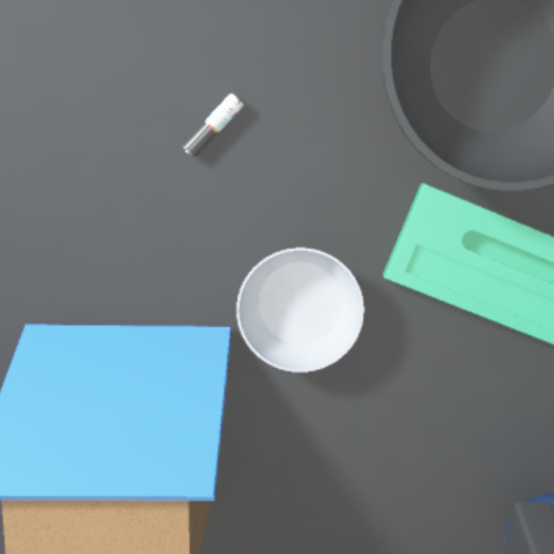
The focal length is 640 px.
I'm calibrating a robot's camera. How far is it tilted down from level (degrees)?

80°

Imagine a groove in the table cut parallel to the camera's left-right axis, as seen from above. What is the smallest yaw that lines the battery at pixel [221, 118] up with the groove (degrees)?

46°

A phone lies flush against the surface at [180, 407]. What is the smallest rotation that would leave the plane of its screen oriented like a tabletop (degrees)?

52°

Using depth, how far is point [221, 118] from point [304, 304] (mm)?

128 mm

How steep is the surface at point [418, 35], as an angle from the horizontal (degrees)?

36°

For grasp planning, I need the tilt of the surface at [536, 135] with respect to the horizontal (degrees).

35°

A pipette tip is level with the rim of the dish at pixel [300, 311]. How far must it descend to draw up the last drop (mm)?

23 mm

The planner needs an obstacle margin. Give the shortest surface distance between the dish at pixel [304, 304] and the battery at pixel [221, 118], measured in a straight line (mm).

77 mm

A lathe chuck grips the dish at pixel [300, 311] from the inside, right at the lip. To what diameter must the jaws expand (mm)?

76 mm

